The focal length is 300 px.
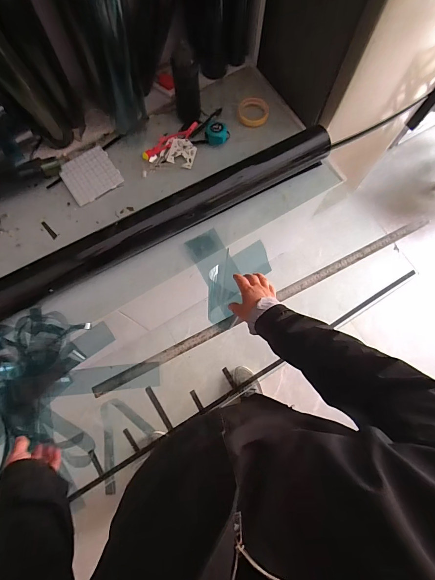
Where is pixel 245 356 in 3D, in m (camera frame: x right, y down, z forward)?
(0.134, 0.323, 1.466)

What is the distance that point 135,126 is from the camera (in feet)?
2.92

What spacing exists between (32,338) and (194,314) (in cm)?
80.4

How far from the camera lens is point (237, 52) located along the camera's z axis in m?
0.93

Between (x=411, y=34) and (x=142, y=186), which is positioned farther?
(x=411, y=34)

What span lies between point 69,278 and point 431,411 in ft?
2.73

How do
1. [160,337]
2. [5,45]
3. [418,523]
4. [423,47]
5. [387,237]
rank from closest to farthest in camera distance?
1. [418,523]
2. [5,45]
3. [387,237]
4. [423,47]
5. [160,337]

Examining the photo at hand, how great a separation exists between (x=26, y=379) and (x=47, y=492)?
35.2 cm

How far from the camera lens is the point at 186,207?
847 millimetres

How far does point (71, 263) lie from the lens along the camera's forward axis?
32.65 inches

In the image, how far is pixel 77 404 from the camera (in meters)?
1.43

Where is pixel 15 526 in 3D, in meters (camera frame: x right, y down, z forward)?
(-0.288, 0.339, 0.433)

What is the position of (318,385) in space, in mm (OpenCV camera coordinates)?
(168, 159, 504)

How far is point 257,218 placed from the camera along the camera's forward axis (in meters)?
0.86

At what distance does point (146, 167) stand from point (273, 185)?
0.38 meters

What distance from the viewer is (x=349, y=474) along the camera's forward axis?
0.22 meters

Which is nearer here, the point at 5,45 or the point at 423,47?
the point at 5,45

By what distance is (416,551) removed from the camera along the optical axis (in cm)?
16.9

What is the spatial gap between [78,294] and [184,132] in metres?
0.57

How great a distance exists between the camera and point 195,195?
84.0cm

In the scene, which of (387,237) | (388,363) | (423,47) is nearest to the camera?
(388,363)

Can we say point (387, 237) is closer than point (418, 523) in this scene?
No

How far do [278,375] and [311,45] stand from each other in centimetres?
125.1
